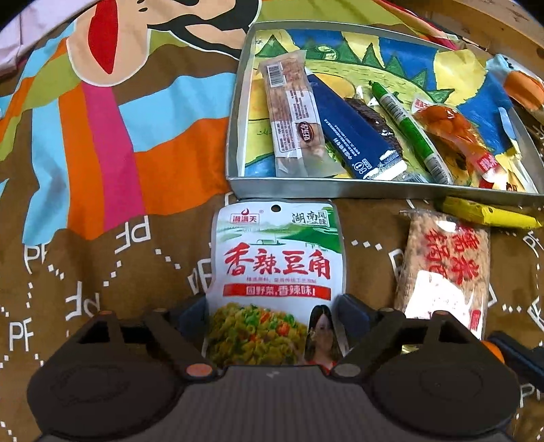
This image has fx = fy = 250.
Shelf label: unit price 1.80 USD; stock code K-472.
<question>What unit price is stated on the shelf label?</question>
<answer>1.80 USD</answer>
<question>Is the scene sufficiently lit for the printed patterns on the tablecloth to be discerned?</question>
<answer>Yes, the scene is lit well enough for the tablecloth's patterns to be seen clearly.</answer>
<question>Which sits in front relative to the camera, the tray at pixel (374,189) or the surface at (264,153)?</question>
<answer>The tray at pixel (374,189)</answer>
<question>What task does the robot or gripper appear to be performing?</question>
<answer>It appears to be picking up or sorting packaged items around a tray.</answer>
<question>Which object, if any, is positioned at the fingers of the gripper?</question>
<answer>A mostly white packet with red Chinese characters and a green area is positioned at the gripper's fingers.</answer>
